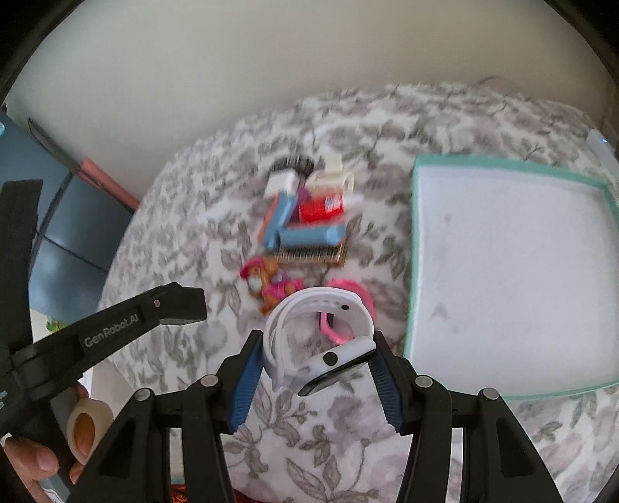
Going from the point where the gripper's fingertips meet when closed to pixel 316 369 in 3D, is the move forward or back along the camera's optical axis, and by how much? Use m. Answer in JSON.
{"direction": "back", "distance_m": 0.033}

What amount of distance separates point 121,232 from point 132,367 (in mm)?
1250

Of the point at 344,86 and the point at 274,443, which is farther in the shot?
the point at 344,86

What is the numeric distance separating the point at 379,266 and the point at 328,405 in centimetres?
14.2

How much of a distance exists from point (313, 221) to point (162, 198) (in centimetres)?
53.4

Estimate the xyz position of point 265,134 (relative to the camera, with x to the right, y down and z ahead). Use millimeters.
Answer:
(-103, -293, 435)

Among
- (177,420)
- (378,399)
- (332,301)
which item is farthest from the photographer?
(378,399)

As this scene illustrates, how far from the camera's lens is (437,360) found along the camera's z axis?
17.1 centimetres

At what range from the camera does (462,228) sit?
0.661 ft

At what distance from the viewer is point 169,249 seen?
412 mm

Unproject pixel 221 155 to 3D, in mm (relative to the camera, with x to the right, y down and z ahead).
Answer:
(-216, -275, 481)

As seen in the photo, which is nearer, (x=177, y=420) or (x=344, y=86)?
(x=177, y=420)

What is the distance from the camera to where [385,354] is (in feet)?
0.311

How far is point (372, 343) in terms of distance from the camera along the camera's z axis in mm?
104

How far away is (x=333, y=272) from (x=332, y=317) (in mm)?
48

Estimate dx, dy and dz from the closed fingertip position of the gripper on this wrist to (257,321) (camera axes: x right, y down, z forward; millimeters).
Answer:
(-64, 19, 131)

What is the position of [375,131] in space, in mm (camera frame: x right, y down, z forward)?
(93, -211, 302)

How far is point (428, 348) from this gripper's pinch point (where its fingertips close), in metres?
0.111

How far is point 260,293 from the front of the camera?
26.4cm

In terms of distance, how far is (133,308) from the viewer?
8.8 centimetres

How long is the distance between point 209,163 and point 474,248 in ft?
1.855

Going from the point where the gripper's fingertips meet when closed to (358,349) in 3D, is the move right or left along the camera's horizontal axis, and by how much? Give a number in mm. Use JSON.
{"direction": "right", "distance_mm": 19}

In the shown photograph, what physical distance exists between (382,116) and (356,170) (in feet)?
0.435

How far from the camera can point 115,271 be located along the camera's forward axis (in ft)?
1.777

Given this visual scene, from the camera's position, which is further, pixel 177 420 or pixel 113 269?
pixel 113 269

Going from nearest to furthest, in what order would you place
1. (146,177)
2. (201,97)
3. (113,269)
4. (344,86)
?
(344,86)
(201,97)
(113,269)
(146,177)

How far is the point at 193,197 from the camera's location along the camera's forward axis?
452mm
